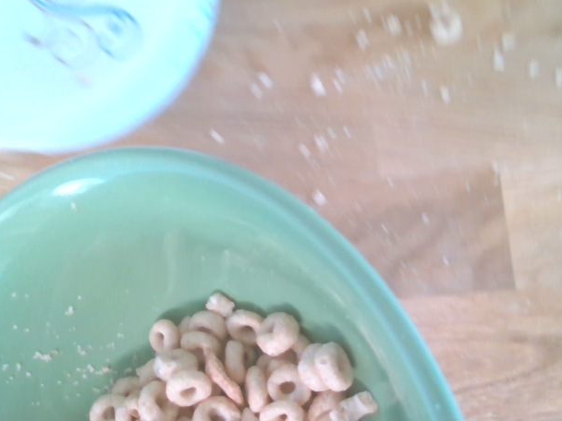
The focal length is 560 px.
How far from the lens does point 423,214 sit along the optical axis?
225 mm

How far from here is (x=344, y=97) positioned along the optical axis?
22.9cm

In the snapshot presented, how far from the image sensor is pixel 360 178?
227 millimetres

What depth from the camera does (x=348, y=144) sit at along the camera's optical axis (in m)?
0.23

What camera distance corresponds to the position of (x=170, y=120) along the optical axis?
231 mm

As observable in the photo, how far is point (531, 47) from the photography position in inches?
8.92

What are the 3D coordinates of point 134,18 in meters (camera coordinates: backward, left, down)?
(-0.231, 0.060, -0.079)

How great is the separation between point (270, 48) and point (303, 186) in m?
0.06

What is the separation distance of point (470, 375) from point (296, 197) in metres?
0.10

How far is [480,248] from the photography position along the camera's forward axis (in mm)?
223

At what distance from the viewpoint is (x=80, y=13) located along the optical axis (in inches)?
9.18

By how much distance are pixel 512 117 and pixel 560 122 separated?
1.9 cm

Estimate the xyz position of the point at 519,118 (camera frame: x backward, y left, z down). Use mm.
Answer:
(-225, -95, -37)

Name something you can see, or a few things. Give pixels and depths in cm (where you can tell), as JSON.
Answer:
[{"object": "cereal", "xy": [238, 371]}, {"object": "green bowl", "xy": [174, 243]}, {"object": "white patterned bowl", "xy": [91, 57], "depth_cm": 23.1}]

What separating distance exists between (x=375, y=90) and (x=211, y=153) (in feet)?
0.24
